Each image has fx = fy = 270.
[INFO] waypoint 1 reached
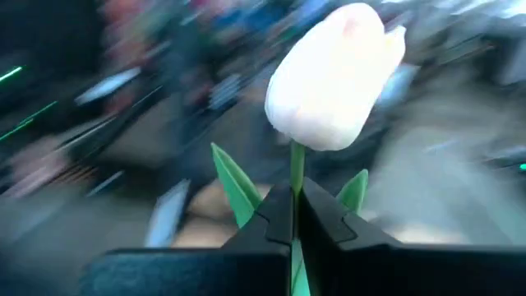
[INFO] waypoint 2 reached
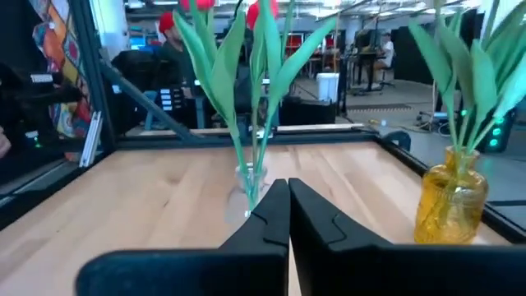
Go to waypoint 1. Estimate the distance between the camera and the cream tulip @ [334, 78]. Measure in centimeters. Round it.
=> 8
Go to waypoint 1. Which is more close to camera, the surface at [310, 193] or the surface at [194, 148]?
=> surface at [310, 193]
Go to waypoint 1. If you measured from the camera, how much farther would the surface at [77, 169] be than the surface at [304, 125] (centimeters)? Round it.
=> 64
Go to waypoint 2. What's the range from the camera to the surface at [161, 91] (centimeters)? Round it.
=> 206
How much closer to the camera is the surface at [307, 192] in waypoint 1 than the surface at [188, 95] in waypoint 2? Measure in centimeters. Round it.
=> 201
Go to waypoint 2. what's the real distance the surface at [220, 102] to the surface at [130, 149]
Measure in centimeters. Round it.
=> 63
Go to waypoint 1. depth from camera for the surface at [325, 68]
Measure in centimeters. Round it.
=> 8
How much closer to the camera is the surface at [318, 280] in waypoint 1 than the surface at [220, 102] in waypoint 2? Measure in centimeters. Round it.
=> 13
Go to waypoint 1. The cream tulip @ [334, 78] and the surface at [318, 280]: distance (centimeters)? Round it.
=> 6
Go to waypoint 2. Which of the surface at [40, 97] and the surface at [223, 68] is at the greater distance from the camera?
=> surface at [40, 97]
